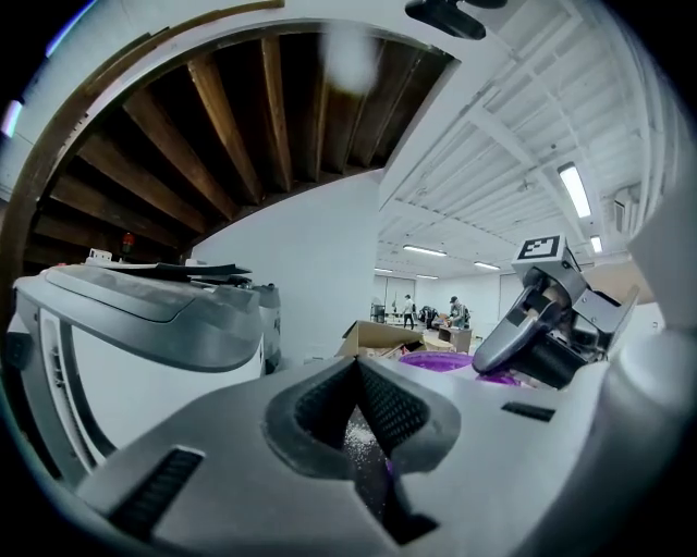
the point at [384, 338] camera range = 1.071 m
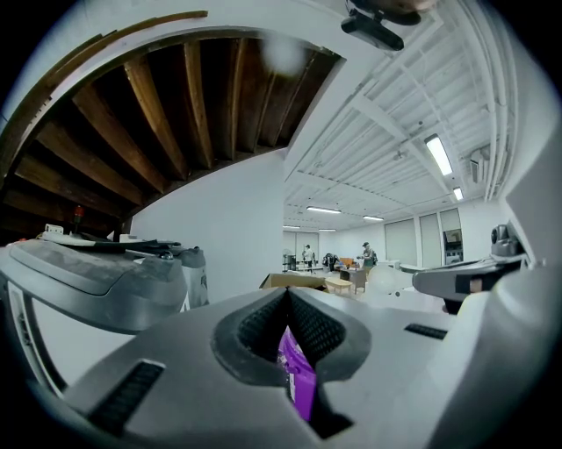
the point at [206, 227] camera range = 1.276 m
